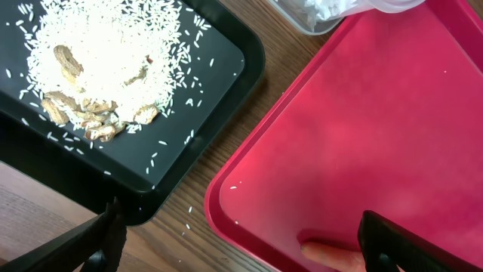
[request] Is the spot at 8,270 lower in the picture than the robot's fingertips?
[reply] Yes.
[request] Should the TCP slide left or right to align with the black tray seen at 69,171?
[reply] Left.
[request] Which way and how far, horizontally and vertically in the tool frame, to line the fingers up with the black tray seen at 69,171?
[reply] Left: 15 centimeters; down: 5 centimeters.
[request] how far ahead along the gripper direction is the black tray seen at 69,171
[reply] 10 centimeters.
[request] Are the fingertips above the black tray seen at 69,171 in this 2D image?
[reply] No.
